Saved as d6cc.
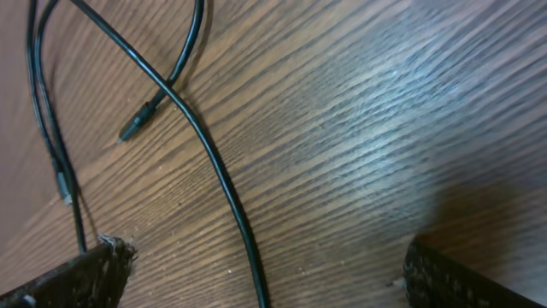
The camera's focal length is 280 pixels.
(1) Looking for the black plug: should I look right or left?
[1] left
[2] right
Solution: [1]
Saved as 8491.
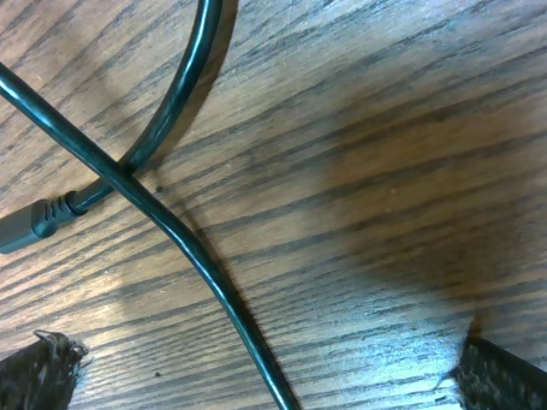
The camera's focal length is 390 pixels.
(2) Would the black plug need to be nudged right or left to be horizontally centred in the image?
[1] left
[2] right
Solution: [2]
